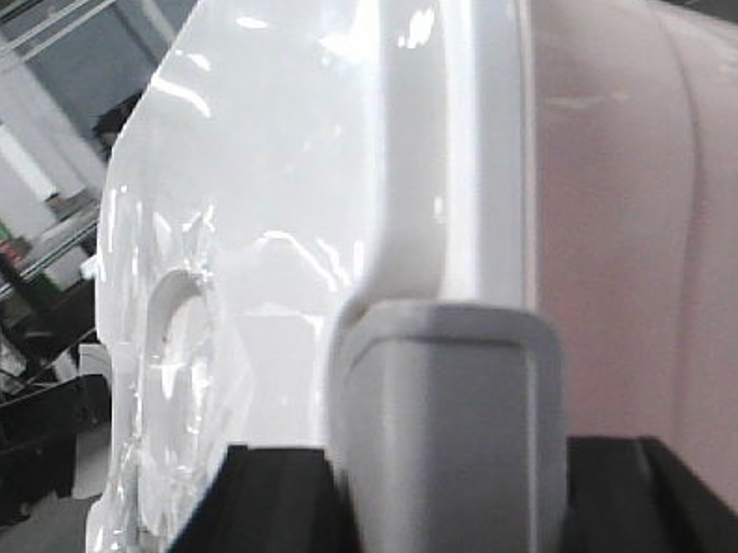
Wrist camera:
Given the white bin located at column 731, row 269 and the grey clip located at column 440, row 399, return the one closer to the camera.
Answer: grey clip
Find the depth of pixel column 239, row 352. In cm, please.
Answer: 19.7
What's the camera's distance to pixel column 356, row 125? In cm, please.
Answer: 15.3
Compute the norm of the vector from the white bin located at column 731, row 269 to the grey clip located at column 440, row 399. In cm, please.
Answer: 11.4
So how far is pixel column 375, row 514 from pixel column 379, row 324? In cm, please.
Answer: 2.2
what is distance of pixel column 379, row 324 to the camera
In cm, please.
Answer: 11.0
Can you tell how far pixel column 580, row 263 is from the camera? In cm, please.
Answer: 17.0
